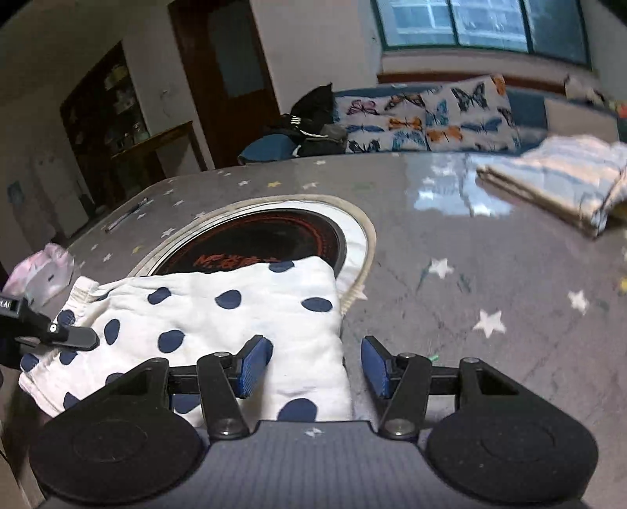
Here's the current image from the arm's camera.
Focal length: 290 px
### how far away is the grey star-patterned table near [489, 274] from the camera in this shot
20.7 cm

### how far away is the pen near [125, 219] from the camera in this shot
57.1 cm

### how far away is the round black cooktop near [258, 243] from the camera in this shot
33.2 cm

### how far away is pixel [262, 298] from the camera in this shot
18.5 cm

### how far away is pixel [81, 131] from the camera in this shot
310.2 cm

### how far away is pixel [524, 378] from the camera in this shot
13.2 cm

